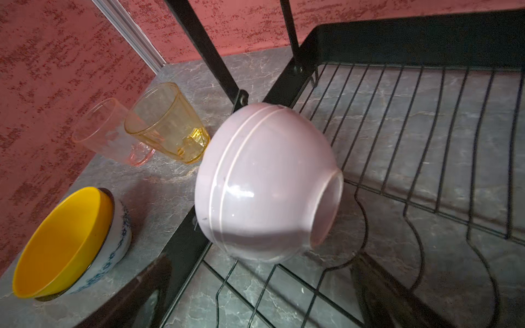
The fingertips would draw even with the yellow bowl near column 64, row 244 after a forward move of 4.3 in.
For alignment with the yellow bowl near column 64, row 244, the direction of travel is left.
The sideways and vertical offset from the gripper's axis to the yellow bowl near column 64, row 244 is 10.0 in to the left and 4.5 in down.
